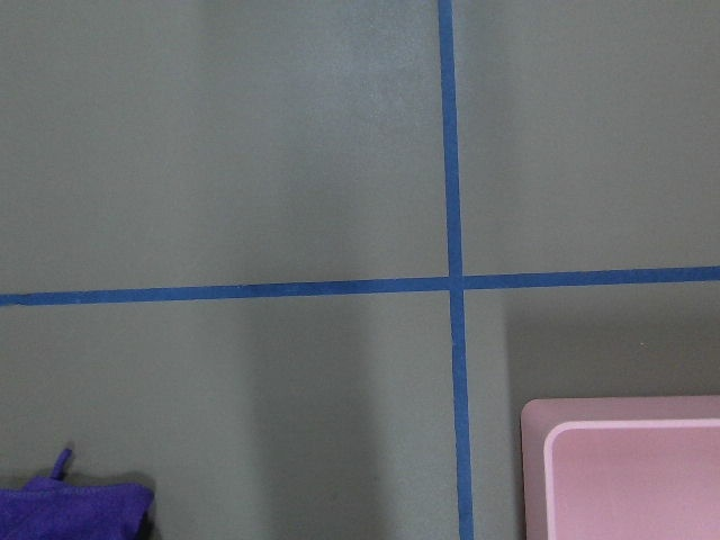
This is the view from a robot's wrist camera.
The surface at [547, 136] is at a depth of 38 cm.
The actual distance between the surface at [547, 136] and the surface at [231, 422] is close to 31 cm.
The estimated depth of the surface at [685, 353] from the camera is 36 cm.
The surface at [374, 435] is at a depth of 38 cm.
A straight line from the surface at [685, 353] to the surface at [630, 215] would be 10 cm long.
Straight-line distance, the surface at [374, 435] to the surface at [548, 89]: 28 cm.
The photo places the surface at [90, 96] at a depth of 41 cm.
